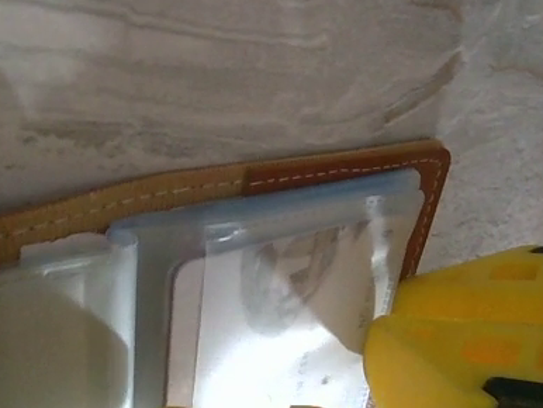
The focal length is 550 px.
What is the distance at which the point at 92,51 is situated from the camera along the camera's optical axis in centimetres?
7.2

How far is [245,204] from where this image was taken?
9.5cm

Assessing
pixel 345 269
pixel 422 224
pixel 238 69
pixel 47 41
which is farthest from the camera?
pixel 422 224

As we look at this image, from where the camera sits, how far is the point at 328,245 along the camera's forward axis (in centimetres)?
10.8

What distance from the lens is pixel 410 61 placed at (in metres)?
0.113

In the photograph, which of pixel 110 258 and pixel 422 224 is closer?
pixel 110 258

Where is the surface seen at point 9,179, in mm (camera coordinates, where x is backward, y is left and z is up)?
(-72, 35, 3)

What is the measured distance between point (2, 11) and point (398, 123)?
81mm

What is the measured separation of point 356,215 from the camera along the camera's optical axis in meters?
0.110

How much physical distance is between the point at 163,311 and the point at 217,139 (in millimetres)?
29

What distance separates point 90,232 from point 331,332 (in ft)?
0.196

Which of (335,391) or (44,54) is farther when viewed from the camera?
(335,391)

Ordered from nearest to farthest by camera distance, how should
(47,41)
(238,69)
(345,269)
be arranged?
(47,41) < (238,69) < (345,269)

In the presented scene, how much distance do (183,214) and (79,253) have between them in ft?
0.059

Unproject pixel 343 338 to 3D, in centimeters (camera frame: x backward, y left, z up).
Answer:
(-12.2, -1.6, -3.0)

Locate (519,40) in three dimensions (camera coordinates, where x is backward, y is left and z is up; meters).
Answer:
(-0.134, -0.058, 0.038)

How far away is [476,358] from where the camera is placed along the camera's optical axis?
105 mm

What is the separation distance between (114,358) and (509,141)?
0.118 m

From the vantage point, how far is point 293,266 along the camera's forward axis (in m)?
0.103

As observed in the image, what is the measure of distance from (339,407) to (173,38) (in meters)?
0.094

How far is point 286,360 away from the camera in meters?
0.112

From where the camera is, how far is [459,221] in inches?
6.13

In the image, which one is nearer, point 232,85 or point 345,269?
point 232,85
